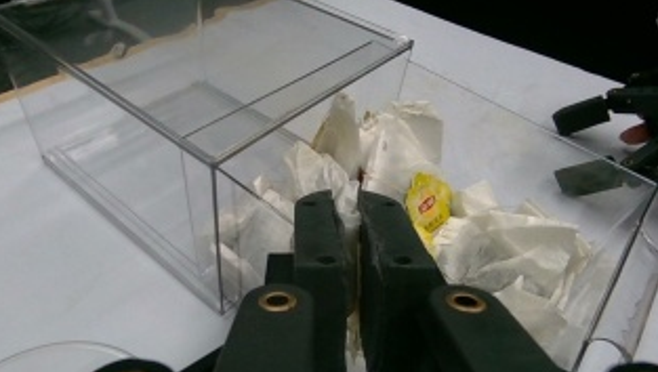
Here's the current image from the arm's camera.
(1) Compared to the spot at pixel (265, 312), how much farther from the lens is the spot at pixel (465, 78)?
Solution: about 16.3in
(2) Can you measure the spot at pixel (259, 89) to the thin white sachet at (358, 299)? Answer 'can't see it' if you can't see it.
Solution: about 11.5in
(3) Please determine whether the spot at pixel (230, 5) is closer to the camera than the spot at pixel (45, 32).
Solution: no
